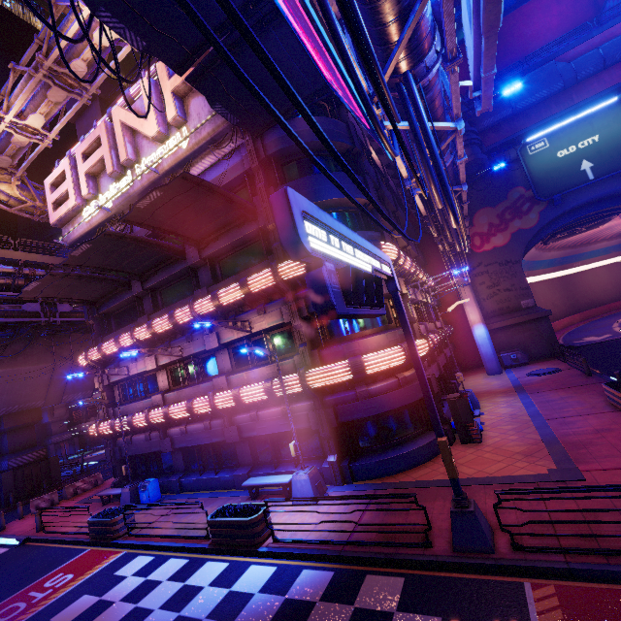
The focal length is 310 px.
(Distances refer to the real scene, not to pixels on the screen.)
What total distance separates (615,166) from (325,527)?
110 feet

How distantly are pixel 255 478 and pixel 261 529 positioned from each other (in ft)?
13.0

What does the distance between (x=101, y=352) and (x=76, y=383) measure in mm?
17023

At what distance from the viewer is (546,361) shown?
25312 millimetres

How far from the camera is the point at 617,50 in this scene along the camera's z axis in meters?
26.2

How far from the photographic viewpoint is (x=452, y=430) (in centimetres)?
1404

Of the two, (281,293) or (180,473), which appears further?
(180,473)

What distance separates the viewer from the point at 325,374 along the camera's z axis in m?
12.3

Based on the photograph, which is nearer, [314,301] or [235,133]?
[314,301]

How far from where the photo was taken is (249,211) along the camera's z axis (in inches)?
571

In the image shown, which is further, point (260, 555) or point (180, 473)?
point (180, 473)

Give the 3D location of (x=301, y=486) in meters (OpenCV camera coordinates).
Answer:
(-0.35, 6.71, 11.83)

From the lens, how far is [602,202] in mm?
27422

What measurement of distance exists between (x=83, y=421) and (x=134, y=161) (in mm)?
53949

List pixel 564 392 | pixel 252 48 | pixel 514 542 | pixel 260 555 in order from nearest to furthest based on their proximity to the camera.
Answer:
1. pixel 252 48
2. pixel 514 542
3. pixel 260 555
4. pixel 564 392

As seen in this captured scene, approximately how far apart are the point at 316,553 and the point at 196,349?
1117cm

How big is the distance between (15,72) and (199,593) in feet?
90.8

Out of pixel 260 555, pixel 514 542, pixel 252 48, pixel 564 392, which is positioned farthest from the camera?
pixel 564 392

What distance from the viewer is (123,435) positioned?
17.7 m

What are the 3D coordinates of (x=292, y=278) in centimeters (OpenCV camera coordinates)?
(-78, -137, 1347)

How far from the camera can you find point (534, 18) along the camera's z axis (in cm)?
3647

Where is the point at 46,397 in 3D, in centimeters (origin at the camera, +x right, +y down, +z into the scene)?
(-2512, 825, 2950)

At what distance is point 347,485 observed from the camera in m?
12.2
